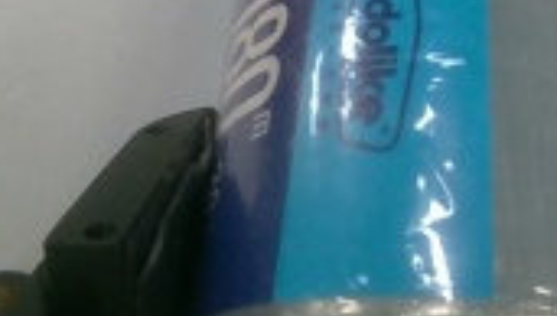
Q: Depth reading at pixel <353, 187>?
A: approx. 2.3 inches
Q: Give me the depth of pixel <24, 197>.
A: approx. 5.2 inches
Q: Find the depth of pixel <236, 167>.
A: approx. 2.7 inches
Q: At what distance from the camera does pixel <412, 83> appear?
A: approx. 2.4 inches
Q: Could you estimate how far pixel <70, 109> is from the camera?
A: approx. 5.6 inches
Q: Compute the depth of pixel <21, 190> in camera coordinates.
A: approx. 5.3 inches
